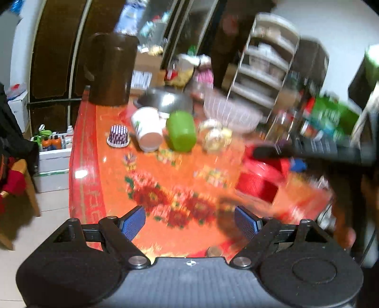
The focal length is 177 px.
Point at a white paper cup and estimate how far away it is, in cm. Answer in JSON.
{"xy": [146, 130], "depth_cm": 33.1}
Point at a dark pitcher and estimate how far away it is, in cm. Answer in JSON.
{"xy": [109, 71], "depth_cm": 45.5}
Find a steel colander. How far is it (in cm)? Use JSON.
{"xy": [166, 99], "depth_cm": 56.9}
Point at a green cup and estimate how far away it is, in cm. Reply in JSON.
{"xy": [181, 133], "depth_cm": 37.1}
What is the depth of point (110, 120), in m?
0.433
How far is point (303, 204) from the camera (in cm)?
38.5
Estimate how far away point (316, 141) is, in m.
0.137
